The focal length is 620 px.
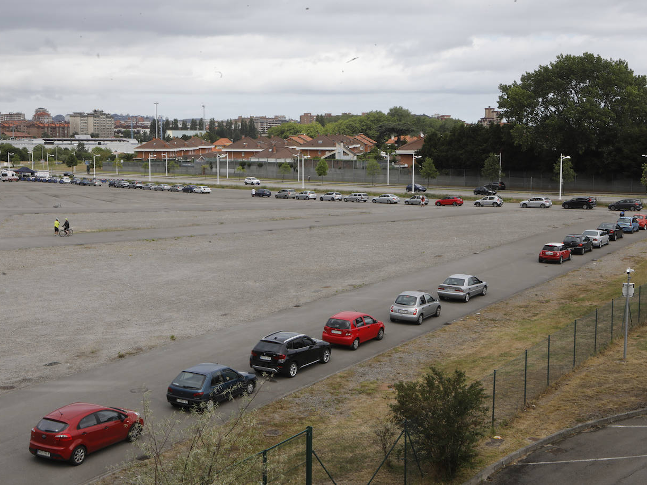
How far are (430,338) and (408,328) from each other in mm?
1990

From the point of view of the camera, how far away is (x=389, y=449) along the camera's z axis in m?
15.0

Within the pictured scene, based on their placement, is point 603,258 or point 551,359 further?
point 603,258

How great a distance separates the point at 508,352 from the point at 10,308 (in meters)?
21.9

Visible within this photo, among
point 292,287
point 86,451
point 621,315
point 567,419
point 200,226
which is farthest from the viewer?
point 200,226

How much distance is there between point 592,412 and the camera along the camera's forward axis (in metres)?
18.8

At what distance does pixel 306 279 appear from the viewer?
36114 millimetres

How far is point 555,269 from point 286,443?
30549mm

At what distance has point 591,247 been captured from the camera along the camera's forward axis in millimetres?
46933

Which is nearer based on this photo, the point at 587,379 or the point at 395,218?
the point at 587,379

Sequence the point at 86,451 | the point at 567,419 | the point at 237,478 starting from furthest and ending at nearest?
the point at 567,419
the point at 86,451
the point at 237,478

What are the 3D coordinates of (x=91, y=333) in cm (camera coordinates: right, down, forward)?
(-940, 369, 2506)

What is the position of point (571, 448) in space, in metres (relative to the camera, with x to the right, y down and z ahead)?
(6.51, 5.42, 16.41)

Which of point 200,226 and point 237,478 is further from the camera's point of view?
point 200,226

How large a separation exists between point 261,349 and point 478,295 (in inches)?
628

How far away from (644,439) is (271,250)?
105 ft

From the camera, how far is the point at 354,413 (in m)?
18.0

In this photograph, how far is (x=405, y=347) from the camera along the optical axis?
2480 centimetres

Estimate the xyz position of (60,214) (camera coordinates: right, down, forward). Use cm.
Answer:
(-2874, -304, 6745)

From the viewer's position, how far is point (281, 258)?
42649mm

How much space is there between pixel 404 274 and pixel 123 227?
30264 millimetres

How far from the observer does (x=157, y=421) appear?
56.3 feet

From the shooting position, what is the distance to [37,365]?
21291mm
